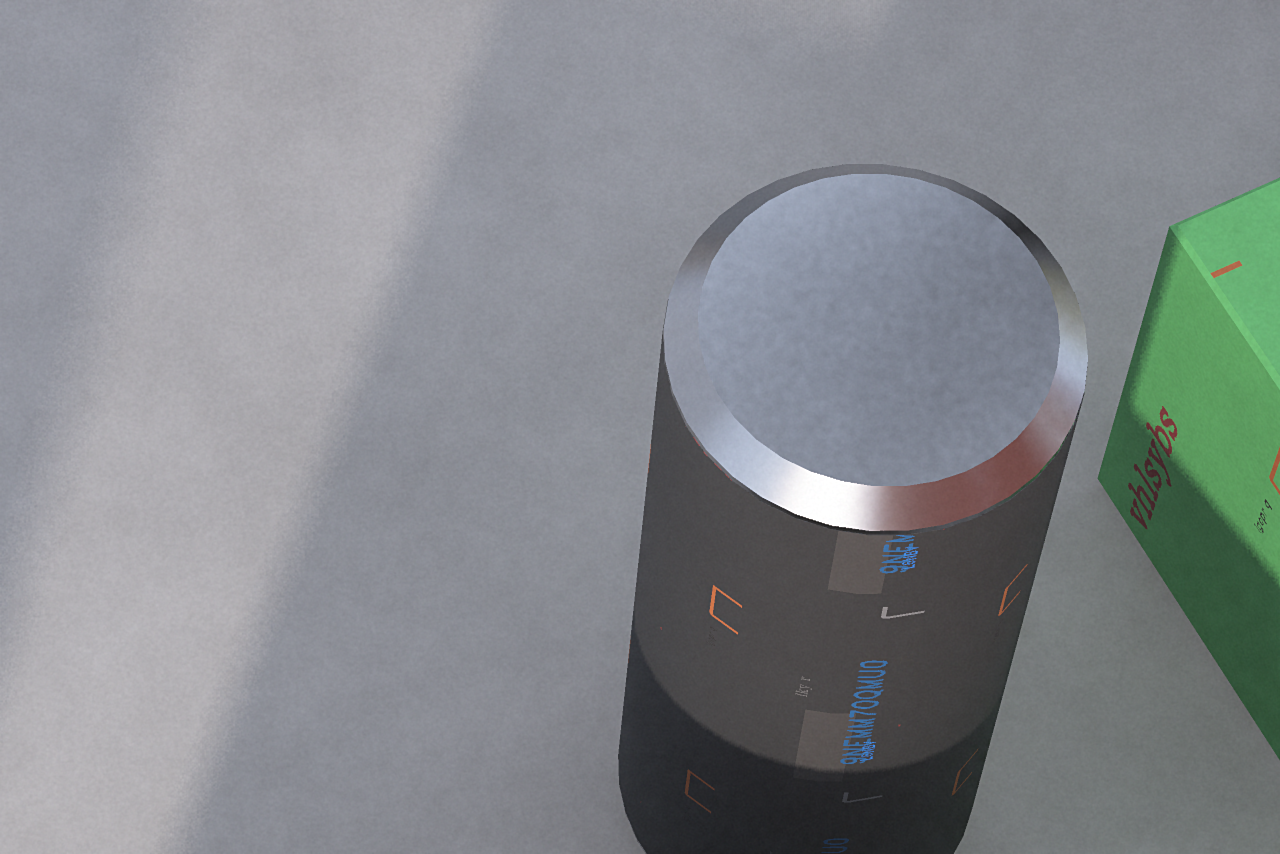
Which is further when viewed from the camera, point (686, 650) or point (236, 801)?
point (236, 801)

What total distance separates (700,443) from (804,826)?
0.295 ft

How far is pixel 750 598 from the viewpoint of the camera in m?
0.579

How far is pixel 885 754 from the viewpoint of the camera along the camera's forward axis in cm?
61.2

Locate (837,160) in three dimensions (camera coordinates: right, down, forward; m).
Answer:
(0.032, -0.043, 0.735)

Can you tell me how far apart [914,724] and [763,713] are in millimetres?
20

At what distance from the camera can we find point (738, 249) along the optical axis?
1.865 feet

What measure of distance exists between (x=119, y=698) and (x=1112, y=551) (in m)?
0.154

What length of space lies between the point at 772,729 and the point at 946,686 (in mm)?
24

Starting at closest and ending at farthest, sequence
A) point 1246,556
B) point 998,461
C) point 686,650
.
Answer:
point 998,461, point 686,650, point 1246,556

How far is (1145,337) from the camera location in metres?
0.667

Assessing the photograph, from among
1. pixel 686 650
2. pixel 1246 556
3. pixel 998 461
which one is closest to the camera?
pixel 998 461

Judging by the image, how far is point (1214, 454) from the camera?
661 mm

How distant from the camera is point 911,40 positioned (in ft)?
2.452

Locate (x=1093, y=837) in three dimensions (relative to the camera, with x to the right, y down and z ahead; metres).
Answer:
(0.068, 0.061, 0.679)

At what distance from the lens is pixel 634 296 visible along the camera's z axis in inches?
28.38

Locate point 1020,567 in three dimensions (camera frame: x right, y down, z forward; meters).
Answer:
(0.049, 0.018, 0.585)

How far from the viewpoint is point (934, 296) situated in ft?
1.859

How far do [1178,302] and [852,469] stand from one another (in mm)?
112

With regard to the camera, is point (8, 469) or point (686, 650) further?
point (8, 469)

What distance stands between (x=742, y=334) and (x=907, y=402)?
2.2 cm

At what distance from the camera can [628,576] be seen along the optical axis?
69.6cm

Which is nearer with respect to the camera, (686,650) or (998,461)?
(998,461)
